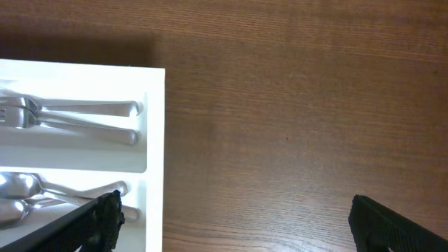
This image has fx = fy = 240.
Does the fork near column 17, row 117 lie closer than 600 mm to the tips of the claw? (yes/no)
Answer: yes
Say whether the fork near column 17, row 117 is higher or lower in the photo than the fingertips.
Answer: higher
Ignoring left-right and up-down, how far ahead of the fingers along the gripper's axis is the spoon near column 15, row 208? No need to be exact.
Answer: around 153 mm
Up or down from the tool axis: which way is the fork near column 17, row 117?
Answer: down
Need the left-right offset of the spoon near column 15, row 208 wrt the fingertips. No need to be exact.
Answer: left by 279 mm
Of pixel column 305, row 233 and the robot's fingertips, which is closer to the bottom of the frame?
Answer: pixel column 305, row 233
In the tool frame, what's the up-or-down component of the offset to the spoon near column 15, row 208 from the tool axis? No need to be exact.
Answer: down by 159 mm
